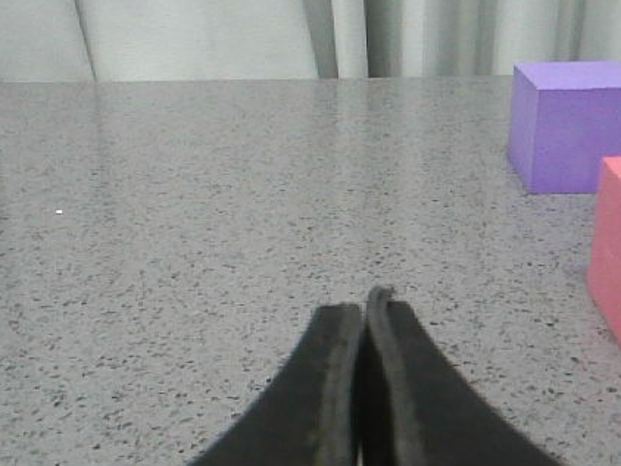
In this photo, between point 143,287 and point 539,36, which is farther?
point 539,36

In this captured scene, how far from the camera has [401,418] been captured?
8.0 cm

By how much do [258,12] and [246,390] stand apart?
1.428 feet

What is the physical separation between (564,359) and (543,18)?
437 mm

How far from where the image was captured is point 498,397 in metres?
0.240

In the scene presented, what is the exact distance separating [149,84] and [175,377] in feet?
1.387

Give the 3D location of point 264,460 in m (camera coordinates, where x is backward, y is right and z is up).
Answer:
(-0.070, -0.004, -0.021)

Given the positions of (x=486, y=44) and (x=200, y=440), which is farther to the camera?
(x=486, y=44)

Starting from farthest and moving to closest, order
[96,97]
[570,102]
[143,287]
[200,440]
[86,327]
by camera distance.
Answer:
1. [96,97]
2. [570,102]
3. [143,287]
4. [86,327]
5. [200,440]

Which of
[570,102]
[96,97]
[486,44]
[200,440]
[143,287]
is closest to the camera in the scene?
[200,440]

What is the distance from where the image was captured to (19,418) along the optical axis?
0.248 metres

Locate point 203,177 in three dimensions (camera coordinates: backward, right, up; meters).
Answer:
(-0.431, -0.063, 0.033)

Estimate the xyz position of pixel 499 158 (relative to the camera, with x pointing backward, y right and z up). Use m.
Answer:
(-0.440, 0.117, 0.046)

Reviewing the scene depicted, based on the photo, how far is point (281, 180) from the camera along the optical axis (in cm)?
42.1

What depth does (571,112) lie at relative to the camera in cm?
36.5

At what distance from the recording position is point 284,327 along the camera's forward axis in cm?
28.5

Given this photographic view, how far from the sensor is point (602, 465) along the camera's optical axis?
212 mm

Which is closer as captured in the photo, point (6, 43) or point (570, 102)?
point (570, 102)

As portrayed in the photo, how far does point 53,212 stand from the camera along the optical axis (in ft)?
1.293

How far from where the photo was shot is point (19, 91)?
620mm

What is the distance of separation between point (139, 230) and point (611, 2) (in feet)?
1.566

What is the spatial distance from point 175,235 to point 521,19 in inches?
15.65

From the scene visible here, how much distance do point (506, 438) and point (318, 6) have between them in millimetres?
601
